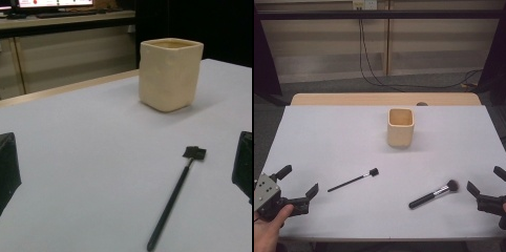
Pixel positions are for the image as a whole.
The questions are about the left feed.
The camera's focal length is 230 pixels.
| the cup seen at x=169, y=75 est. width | 9.9 centimetres |
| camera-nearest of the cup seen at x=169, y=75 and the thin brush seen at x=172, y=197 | the thin brush |
